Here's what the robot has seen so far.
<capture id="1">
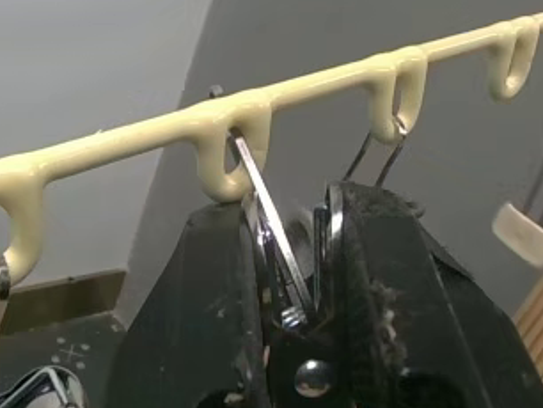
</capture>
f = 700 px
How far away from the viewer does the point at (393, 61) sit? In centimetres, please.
The point at (393, 61) sits about 12.7 centimetres away.

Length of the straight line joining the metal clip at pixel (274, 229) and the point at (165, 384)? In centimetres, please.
They're about 3.2 centimetres apart.

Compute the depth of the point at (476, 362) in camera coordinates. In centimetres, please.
That's 6.8 centimetres.

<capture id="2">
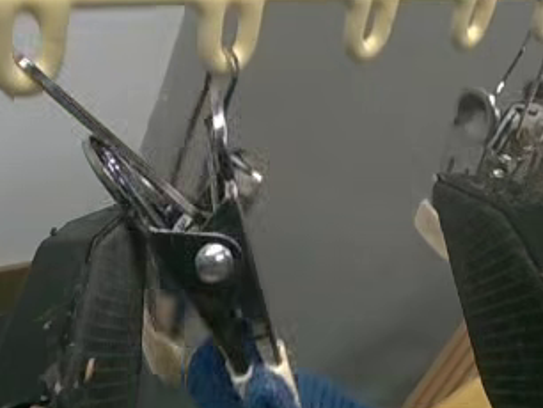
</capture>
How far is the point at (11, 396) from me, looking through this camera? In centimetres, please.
Maybe 6.6 centimetres.

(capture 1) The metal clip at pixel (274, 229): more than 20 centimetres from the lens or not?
no

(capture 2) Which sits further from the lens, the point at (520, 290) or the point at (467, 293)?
The point at (467, 293) is the more distant one.

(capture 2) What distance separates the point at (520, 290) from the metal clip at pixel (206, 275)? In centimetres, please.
Roughly 4.2 centimetres in a straight line.

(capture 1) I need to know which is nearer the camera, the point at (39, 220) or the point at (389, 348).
The point at (389, 348) is nearer the lens.

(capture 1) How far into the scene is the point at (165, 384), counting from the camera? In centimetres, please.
Roughly 6.8 centimetres from the viewpoint.

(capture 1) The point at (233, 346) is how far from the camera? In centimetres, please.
It's roughly 6.9 centimetres from the lens.

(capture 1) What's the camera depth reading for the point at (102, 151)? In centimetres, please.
9.5 centimetres.

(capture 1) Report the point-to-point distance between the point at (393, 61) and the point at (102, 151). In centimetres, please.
Roughly 5.8 centimetres in a straight line.

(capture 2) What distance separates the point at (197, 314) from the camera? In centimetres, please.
I'd estimate 10.1 centimetres.

